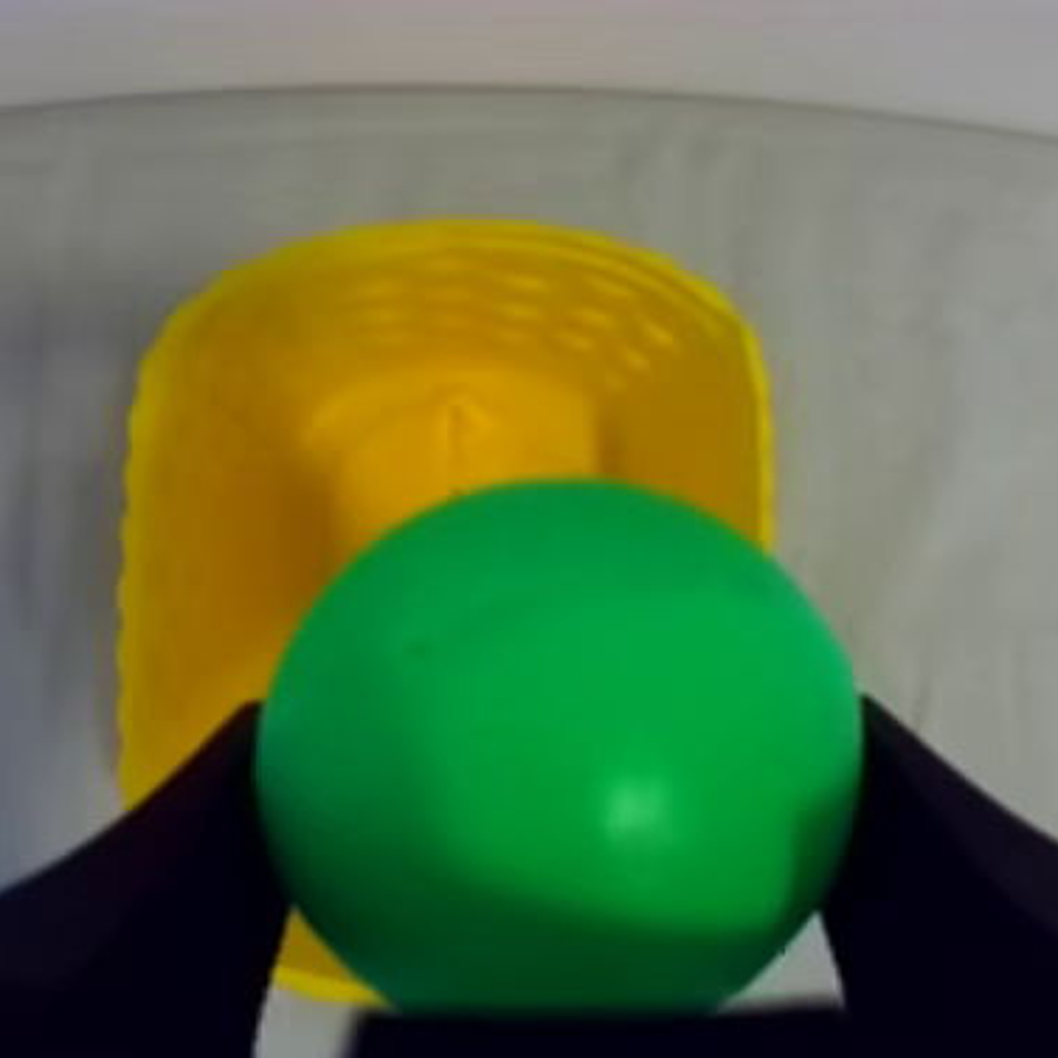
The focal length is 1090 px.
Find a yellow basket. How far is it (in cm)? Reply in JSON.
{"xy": [423, 361], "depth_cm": 39.8}
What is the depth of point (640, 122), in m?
0.428
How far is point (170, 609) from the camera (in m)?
0.315
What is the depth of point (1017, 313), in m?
0.429
